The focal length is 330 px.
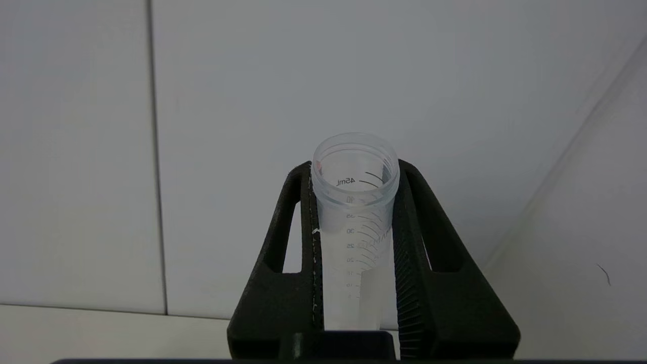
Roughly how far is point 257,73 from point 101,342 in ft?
1.169

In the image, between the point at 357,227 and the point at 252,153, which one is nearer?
the point at 357,227

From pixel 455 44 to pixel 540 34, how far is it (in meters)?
0.072

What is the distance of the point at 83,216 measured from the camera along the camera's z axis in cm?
32.6

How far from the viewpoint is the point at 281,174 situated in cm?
32.0

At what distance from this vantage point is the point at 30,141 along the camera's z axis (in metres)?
0.278

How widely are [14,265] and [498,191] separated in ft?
1.753

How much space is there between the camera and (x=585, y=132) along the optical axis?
1.071 feet

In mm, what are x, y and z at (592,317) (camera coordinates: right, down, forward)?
(247, 122, 303)

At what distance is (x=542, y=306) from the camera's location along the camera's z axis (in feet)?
1.162

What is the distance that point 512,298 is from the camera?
0.395m

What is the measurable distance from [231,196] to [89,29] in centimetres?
17.3

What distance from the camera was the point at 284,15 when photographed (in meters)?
0.242

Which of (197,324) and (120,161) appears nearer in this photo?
(120,161)

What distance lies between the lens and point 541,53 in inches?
10.93

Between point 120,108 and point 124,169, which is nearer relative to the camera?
point 120,108

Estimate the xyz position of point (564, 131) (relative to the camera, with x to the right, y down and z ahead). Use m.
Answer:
(0.237, -0.055, 0.325)
